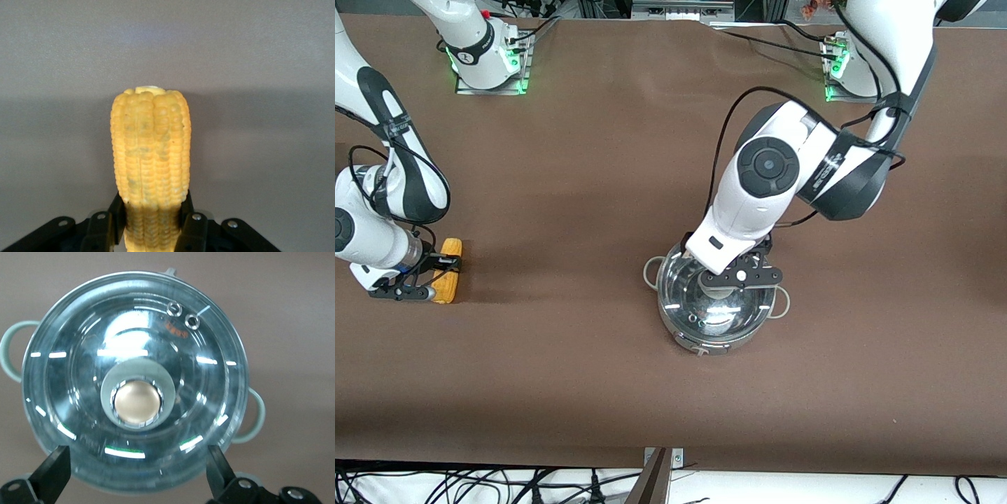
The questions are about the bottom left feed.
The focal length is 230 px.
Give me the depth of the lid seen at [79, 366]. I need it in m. Around 0.300m
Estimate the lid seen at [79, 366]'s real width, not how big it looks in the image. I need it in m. Around 0.246m
